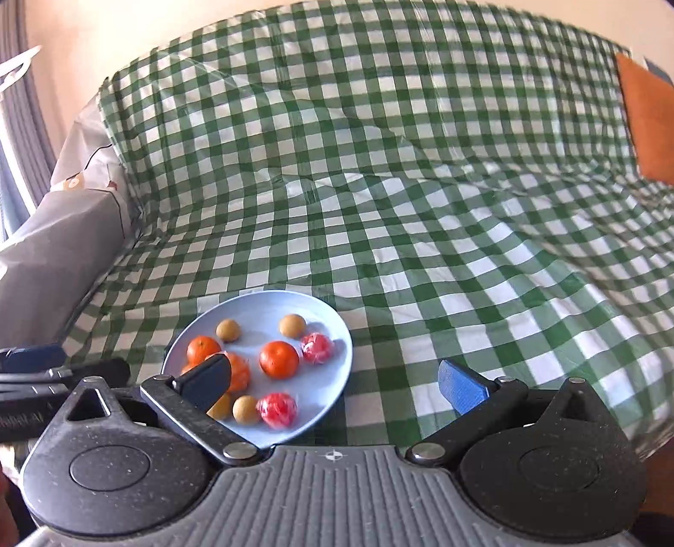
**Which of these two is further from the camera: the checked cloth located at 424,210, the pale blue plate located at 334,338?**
the checked cloth

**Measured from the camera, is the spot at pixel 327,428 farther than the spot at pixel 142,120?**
no

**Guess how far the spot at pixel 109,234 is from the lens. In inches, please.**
approx. 20.4 inches

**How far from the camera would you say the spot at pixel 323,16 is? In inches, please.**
approx. 21.3 inches

